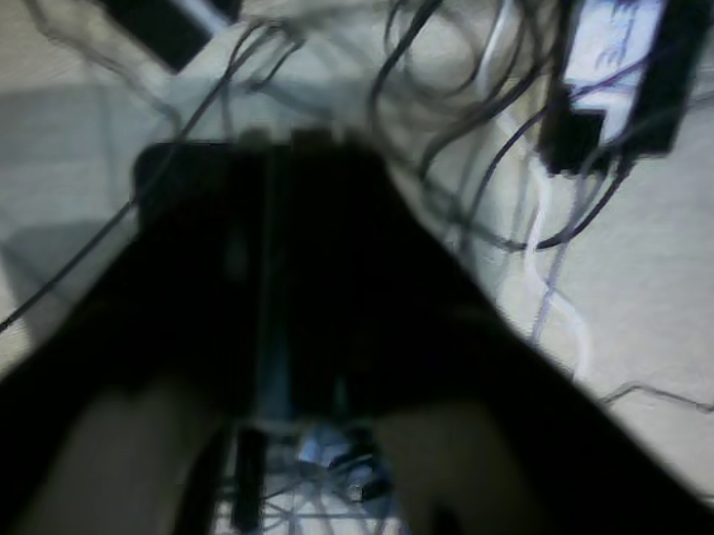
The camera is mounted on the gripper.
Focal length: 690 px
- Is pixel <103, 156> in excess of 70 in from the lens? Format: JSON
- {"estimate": false}
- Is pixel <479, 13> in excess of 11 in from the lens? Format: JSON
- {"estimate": true}
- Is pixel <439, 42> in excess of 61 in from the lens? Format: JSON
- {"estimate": false}
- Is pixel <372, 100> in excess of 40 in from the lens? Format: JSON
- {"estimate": false}
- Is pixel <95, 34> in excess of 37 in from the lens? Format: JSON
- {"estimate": false}
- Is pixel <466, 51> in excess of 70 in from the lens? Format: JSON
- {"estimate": false}
